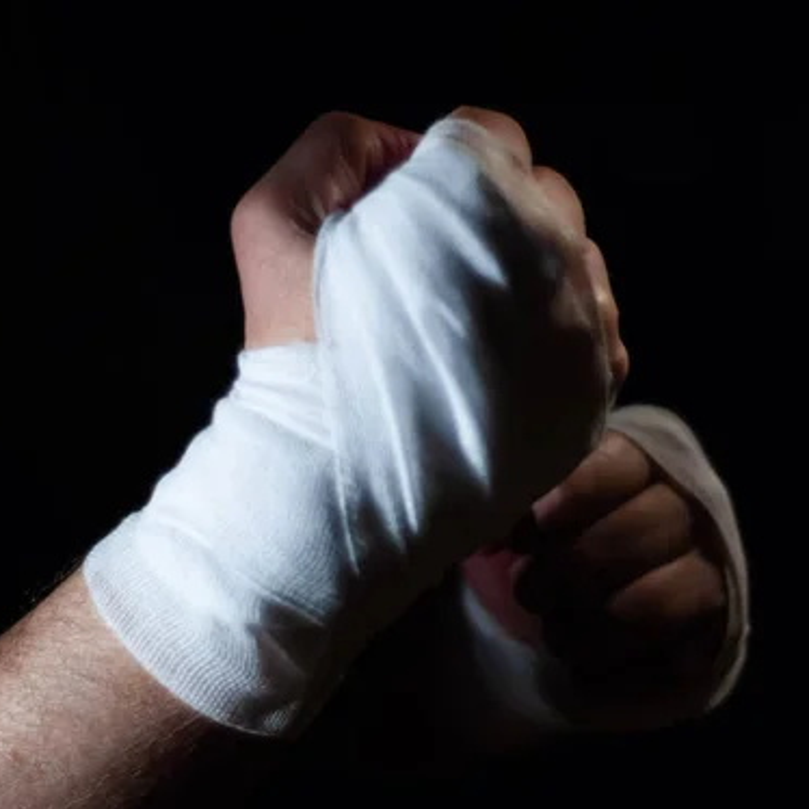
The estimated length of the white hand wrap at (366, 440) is seven inches.
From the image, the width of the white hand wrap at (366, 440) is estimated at three inches.
